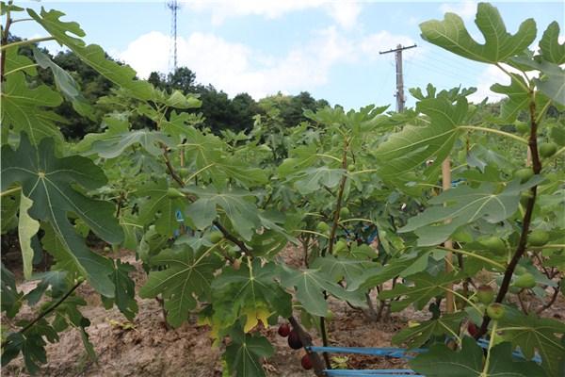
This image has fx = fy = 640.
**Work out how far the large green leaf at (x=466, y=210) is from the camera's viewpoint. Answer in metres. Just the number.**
1.44

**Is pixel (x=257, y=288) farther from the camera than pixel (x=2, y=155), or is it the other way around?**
pixel (x=257, y=288)

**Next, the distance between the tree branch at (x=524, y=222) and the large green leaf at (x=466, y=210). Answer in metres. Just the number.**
0.14

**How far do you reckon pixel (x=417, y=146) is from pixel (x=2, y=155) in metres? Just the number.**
0.99

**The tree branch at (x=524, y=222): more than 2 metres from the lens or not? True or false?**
false

